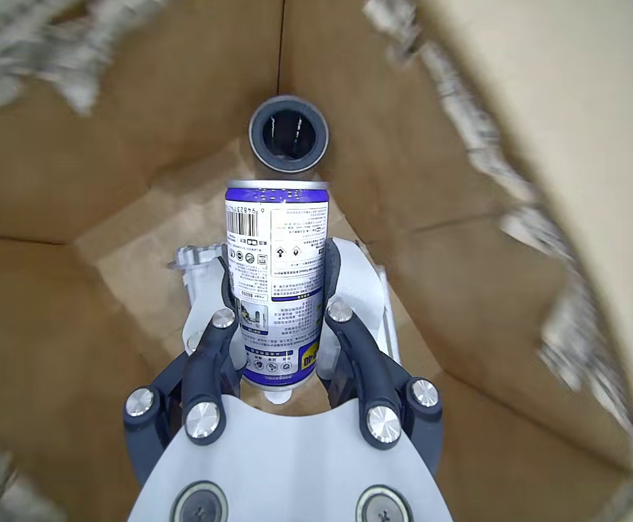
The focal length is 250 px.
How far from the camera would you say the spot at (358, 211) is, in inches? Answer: Approximately 8.1in.
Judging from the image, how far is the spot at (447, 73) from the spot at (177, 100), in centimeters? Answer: Approximately 13.9cm.
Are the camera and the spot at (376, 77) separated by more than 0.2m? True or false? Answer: False.
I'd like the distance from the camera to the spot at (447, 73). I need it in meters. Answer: Approximately 0.083m.
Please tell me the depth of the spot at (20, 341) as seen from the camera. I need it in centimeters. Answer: Approximately 12.1cm.
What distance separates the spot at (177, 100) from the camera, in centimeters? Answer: Approximately 13.5cm.
